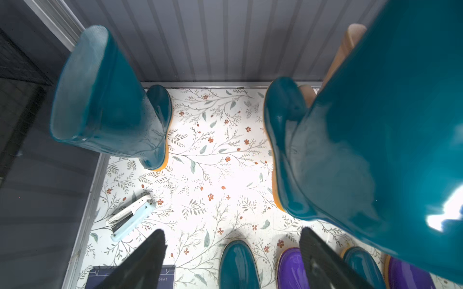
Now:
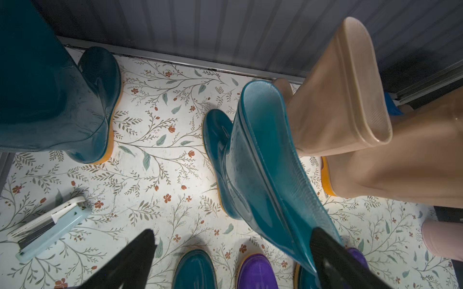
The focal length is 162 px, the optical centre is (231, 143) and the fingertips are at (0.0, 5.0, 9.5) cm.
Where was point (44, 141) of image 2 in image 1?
[130, 150]
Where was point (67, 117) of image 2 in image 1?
[144, 134]
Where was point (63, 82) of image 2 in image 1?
[142, 109]
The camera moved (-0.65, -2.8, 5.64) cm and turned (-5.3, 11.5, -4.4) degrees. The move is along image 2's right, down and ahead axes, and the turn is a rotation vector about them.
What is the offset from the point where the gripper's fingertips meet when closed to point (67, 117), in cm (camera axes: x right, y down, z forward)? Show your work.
In image 1: (144, 134)
Lens distortion: small
Corrected for the turn = (144, 134) rotated by (5.3, -11.5, 4.4) degrees = (97, 107)
Disparity in x = 97 - 67 = 30 px
Pixels from centre = 97 - 231 = -134 px
Depth = (focal length × move right - pixels from centre × move ahead) / disparity = (162 × (-0.65) - (-134) × 5.64) / 30 = (-105.3 - (-755.76)) / 30 = 650.46 / 30 = 21.7 cm
Right of the camera ≈ -22.0 cm
Down from the camera ≈ -3.3 cm
From the fingertips = (right, down, depth) - fingertips = (-22.0, -3.3, 21.7) - (0.0, 5.0, 9.5) = (-22.0, -8.3, 12.2) cm
If I closed now, would that point be between the fingertips? no
